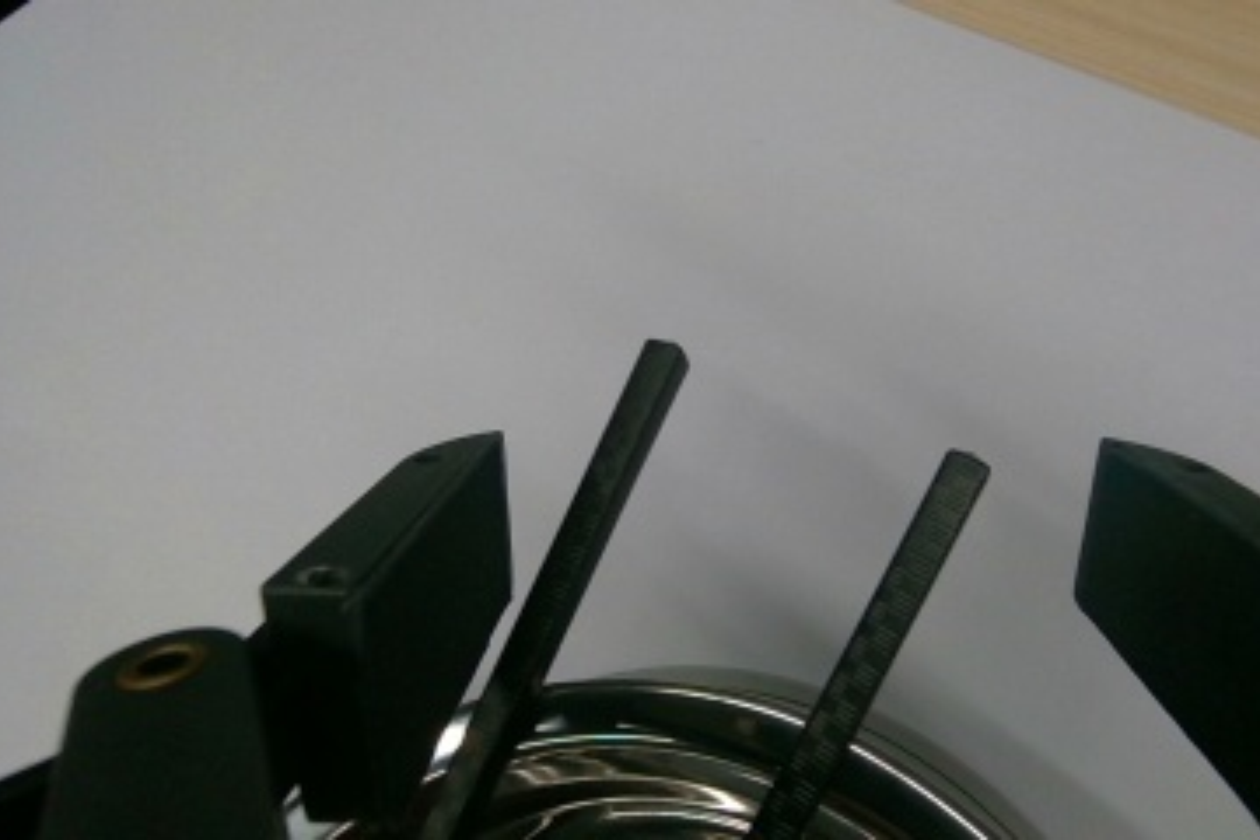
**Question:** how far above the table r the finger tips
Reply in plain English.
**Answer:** The tips are 5.0cm up.

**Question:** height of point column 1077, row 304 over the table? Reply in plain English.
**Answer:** Its height is 0.0cm.

